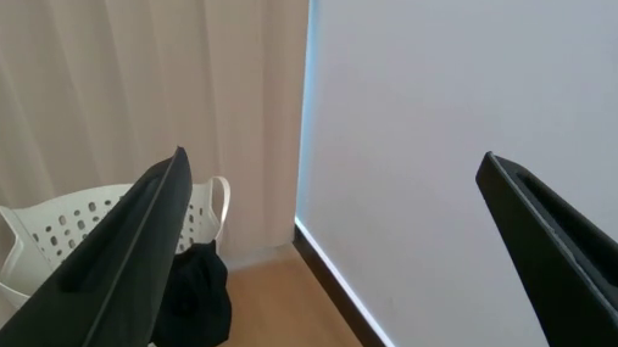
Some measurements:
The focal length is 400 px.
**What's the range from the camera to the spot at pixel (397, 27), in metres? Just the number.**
0.681

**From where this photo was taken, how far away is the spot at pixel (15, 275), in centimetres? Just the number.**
74.2

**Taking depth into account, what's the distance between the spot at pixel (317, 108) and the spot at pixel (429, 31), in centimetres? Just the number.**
39.3

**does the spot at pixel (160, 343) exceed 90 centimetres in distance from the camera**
No

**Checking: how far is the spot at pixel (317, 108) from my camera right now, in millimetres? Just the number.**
970

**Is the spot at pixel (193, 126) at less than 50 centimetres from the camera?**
No

